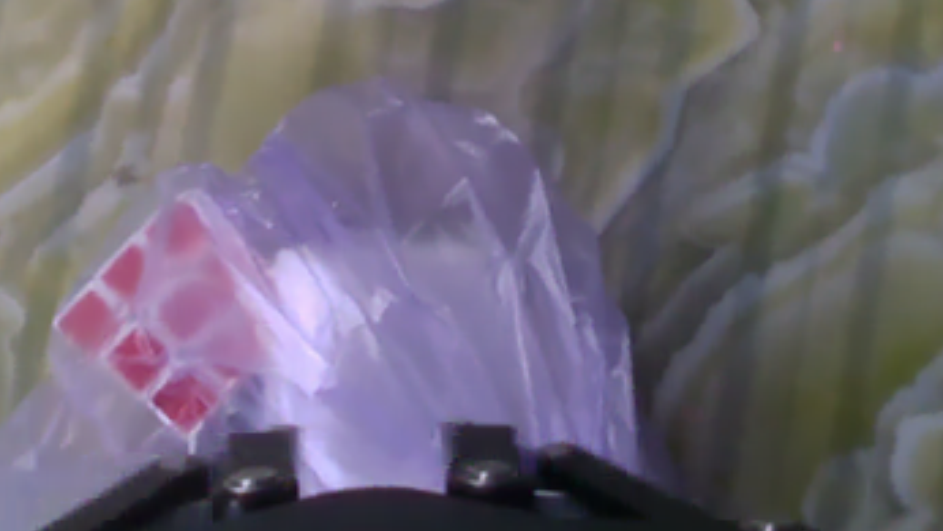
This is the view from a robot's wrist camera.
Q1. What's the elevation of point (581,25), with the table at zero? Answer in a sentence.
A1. It's 0mm up.

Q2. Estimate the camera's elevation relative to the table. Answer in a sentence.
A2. The camera is at 431mm.

